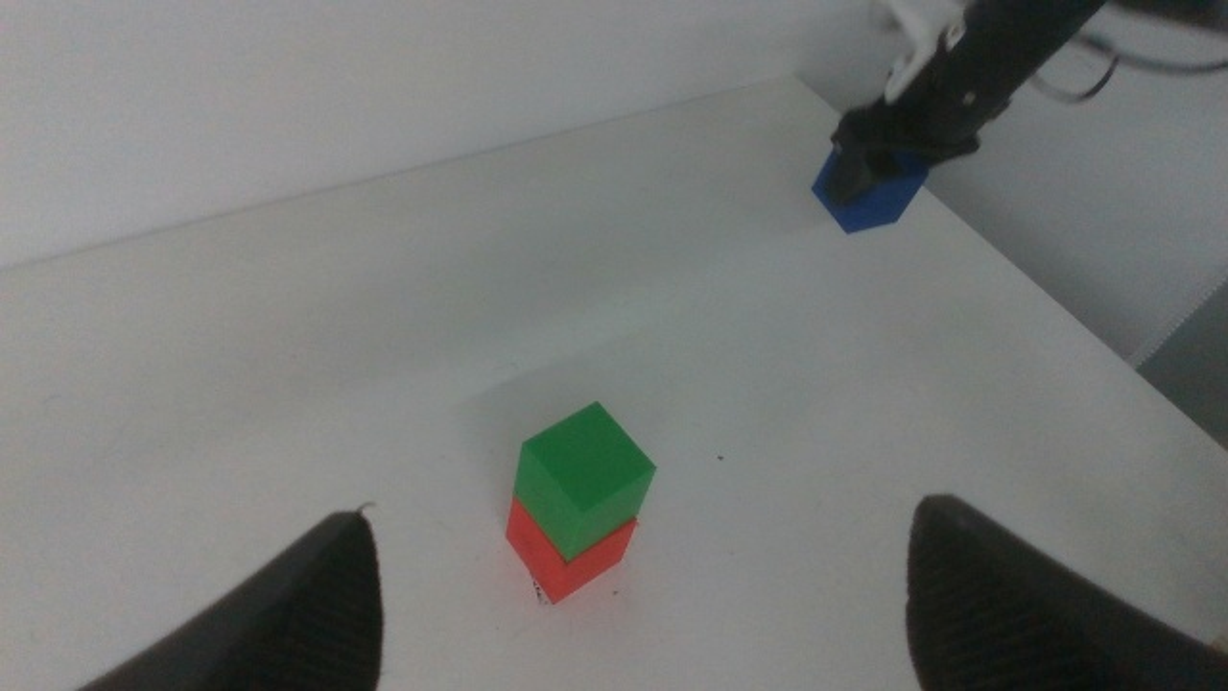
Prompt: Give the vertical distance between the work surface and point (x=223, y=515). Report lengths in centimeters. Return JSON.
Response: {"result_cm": 0}

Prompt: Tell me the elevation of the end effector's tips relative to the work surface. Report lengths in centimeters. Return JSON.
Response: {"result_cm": 36}

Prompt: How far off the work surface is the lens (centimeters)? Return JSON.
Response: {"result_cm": 47}

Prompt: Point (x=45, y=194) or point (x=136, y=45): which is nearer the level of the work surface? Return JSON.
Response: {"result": "point (x=45, y=194)"}

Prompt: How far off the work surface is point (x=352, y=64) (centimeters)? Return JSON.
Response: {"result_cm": 10}

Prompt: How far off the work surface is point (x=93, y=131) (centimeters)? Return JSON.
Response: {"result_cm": 8}

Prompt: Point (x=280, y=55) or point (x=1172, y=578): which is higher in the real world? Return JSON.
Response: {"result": "point (x=280, y=55)"}

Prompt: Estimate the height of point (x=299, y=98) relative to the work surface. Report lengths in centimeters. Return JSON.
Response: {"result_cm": 8}

